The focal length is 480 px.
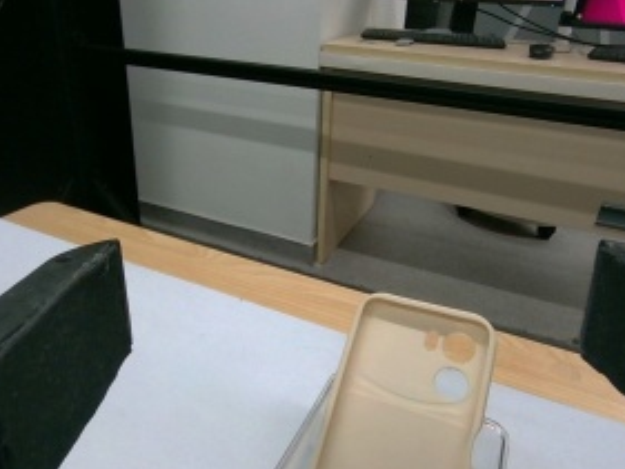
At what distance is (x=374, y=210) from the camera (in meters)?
2.154

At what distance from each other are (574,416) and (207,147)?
1536mm

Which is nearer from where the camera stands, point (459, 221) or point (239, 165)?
point (239, 165)

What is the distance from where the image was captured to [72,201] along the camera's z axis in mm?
1575

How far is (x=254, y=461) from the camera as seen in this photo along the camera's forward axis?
31.4 centimetres

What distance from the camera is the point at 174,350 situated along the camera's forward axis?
40.3cm

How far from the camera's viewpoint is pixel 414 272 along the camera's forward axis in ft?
5.611

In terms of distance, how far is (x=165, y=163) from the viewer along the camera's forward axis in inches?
72.08

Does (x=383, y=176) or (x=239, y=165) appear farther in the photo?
(x=239, y=165)

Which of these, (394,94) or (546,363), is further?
(394,94)

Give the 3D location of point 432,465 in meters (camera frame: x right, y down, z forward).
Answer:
(0.063, 0.120, 0.252)

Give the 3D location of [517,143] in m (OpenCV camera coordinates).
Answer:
(0.547, -0.244, 1.286)

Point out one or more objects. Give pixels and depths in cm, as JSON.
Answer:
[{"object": "phone case", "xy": [401, 405], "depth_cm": 27.0}]

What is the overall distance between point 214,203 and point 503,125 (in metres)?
1.038

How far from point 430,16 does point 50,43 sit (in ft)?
4.589

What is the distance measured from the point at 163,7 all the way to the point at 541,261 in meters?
1.604

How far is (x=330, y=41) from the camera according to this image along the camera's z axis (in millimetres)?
1417

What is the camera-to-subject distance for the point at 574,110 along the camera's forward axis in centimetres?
91.9
